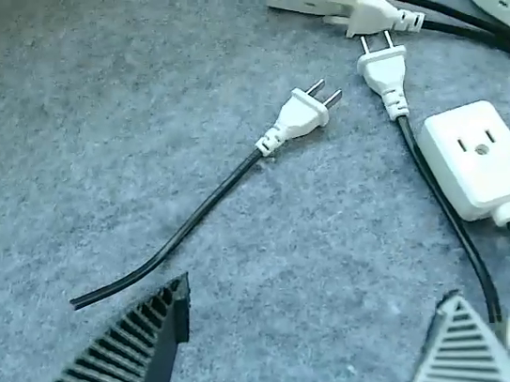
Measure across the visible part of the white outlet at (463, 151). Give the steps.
Real span ≈ 5.1 cm
Edge pixels: (463, 105), (463, 219)
Span in the image = 219 - 105 = 114 px
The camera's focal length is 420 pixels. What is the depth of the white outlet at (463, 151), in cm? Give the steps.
Depth = focal length * real span / span in the image = 420 * 5.1 / 114 = 18.8 cm
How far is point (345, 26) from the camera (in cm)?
24.7
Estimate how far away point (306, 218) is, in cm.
20.7
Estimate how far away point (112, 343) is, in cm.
9.7
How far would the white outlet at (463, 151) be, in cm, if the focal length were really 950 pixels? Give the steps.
Depth = focal length * real span / span in the image = 950 * 5.1 / 114 = 42.5 cm
